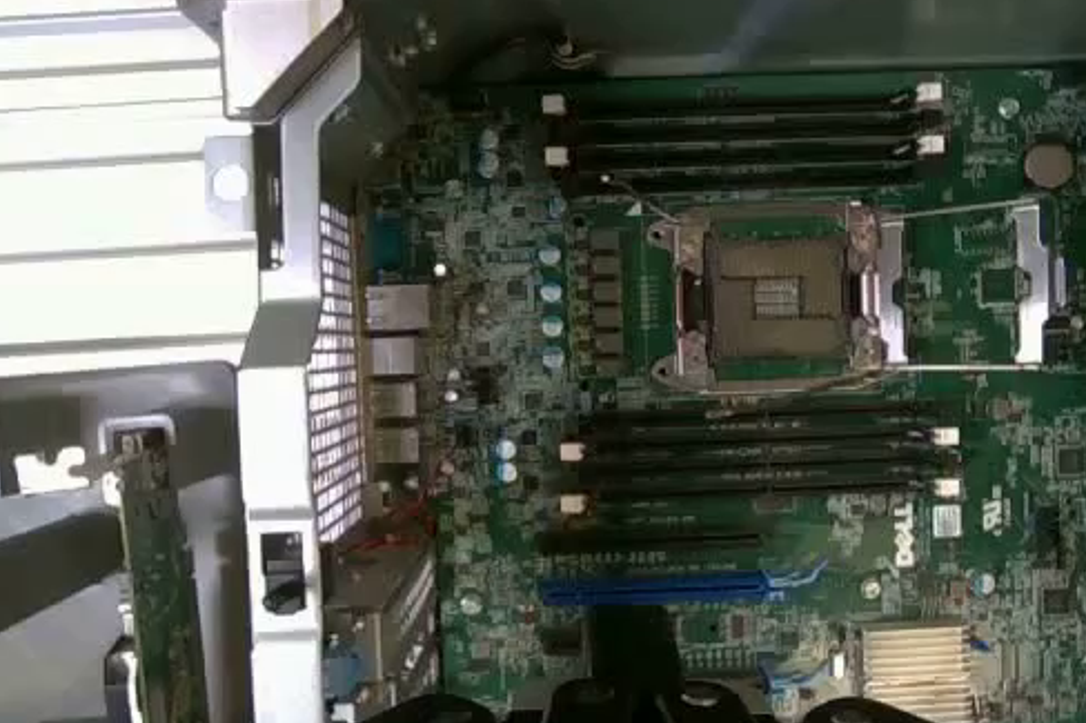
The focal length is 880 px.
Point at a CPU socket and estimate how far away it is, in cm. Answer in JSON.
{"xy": [780, 290], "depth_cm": 35.5}
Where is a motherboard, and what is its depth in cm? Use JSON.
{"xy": [751, 354], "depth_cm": 35.5}
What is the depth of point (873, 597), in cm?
36.0
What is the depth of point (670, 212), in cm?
35.6
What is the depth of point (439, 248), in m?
0.357
